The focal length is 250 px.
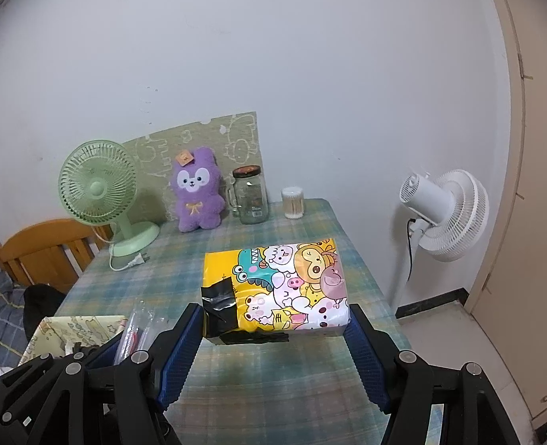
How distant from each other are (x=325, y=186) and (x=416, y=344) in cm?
90.2

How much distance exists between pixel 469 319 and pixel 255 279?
146.2cm

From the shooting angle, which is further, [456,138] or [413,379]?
[456,138]

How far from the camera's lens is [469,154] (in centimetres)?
69.8

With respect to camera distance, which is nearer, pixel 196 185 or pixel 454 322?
pixel 196 185

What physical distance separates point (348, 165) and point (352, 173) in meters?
0.03

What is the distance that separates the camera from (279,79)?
588mm

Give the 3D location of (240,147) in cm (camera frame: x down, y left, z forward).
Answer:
(-21.2, 9.2, 66.7)

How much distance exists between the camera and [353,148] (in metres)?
0.69

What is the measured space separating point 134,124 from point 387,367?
2.530ft

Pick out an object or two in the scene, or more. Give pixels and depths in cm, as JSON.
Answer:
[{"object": "white standing fan", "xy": [450, 213], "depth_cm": 56.2}, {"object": "cartoon-animal tissue pack", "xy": [276, 285], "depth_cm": 11.7}]

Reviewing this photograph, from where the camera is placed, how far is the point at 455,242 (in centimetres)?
51.8

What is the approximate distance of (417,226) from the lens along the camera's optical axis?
2.081 ft

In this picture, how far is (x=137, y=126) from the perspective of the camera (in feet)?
1.97

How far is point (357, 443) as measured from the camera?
0.17 m

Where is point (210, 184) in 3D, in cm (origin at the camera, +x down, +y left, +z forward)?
(-10.0, 16.5, 62.7)

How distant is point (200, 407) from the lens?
226 millimetres

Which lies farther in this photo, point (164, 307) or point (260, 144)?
point (260, 144)
